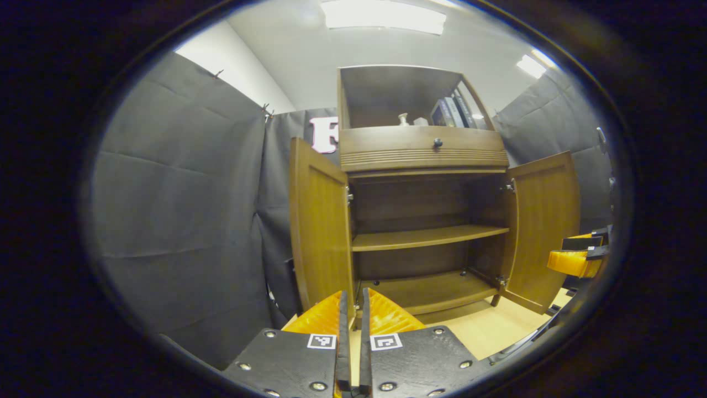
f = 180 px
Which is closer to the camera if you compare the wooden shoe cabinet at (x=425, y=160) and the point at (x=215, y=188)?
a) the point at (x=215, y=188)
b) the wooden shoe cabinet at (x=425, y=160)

b

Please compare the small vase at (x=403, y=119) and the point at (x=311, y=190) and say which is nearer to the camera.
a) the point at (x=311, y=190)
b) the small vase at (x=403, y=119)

a

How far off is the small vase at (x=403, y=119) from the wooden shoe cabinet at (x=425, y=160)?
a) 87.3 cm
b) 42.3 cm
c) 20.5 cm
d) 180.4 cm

b

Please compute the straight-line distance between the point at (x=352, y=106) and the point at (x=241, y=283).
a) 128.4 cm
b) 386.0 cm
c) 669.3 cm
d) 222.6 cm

a

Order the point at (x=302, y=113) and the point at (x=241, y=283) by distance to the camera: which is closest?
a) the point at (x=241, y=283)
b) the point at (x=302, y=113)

a

